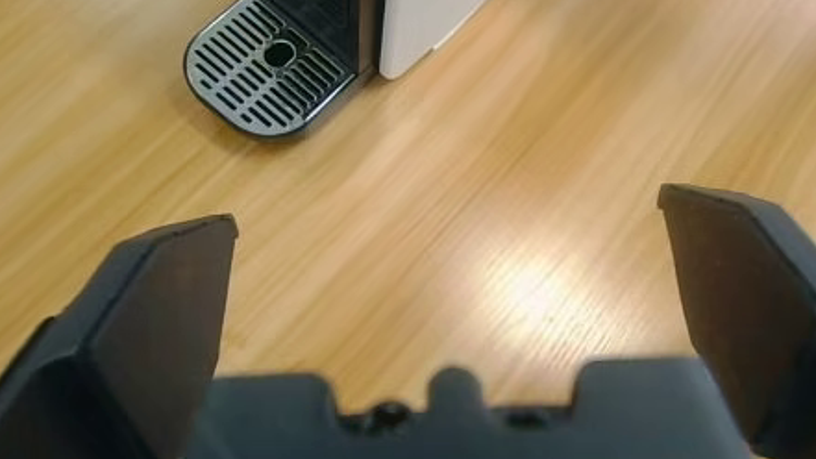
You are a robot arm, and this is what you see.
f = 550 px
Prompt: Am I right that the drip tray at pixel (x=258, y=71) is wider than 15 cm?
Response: nope

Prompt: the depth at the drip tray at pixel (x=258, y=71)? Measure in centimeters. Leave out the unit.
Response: 32.2

